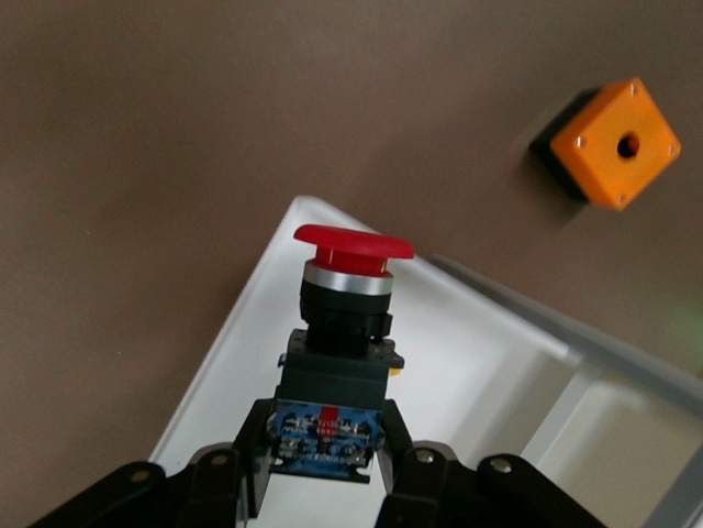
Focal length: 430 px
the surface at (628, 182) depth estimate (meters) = 0.35
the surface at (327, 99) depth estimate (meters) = 0.36
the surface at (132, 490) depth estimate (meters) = 0.10
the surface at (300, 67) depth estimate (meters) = 0.35
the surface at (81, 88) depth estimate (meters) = 0.32
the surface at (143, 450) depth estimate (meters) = 0.41
